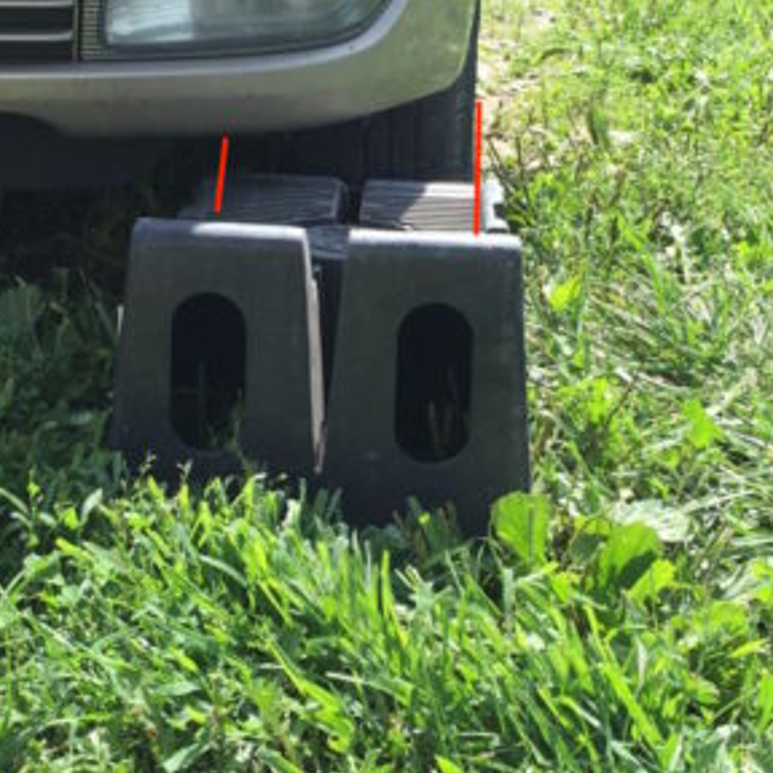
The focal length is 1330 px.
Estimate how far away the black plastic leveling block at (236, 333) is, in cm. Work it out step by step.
Endpoints: (216, 221), (216, 471)
Physical span ≈ 30.4 cm
Span in pixels = 471 - 221 = 250 px
Depth = focal length × physical span / span in pixels = 1330 × 30.4 / 250 = 161.7 cm
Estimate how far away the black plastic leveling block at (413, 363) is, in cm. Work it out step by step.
Endpoints: (462, 233), (464, 533)
Physical span ≈ 35.9 cm
Span in pixels = √((464 - 462)² + (533 - 233)²) = 300 px
Depth = focal length × physical span / span in pixels = 1330 × 35.9 / 300 = 159.2 cm
